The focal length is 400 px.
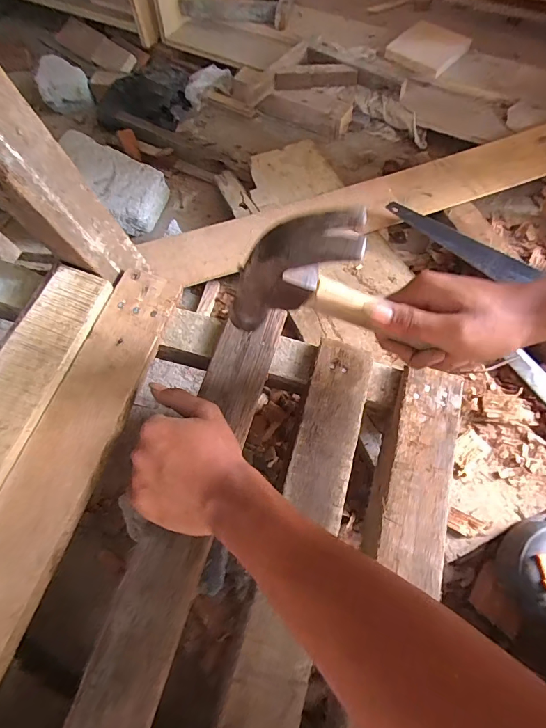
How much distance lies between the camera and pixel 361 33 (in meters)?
0.79

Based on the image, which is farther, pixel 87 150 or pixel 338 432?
pixel 87 150

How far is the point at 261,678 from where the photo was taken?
0.30m

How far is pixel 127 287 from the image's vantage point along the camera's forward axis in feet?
1.27

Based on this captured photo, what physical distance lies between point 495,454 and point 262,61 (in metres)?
0.83

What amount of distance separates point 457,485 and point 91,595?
41.5 centimetres

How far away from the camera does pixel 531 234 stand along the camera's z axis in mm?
625

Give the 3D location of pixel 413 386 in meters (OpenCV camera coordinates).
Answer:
(0.145, 0.023, 0.410)

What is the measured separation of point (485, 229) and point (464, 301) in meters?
0.39

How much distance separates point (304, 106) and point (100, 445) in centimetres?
69.6

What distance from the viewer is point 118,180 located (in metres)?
0.64

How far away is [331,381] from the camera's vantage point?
15.54 inches

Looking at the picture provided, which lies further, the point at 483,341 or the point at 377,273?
the point at 377,273

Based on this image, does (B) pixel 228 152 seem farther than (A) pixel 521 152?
Yes

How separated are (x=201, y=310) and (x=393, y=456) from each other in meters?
0.35

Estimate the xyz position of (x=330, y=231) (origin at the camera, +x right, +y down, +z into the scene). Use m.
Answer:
(0.034, -0.079, 0.235)

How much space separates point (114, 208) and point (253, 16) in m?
0.52

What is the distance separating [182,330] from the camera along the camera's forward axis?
40.3cm

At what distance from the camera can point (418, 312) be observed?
0.913ft

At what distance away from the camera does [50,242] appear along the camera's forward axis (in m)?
0.34

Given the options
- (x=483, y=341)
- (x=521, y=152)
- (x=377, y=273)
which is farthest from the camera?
(x=521, y=152)

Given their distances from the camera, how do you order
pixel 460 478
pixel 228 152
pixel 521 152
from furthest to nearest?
pixel 228 152 > pixel 521 152 > pixel 460 478

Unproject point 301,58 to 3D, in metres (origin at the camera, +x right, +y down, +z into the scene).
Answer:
(0.052, -0.547, 0.711)
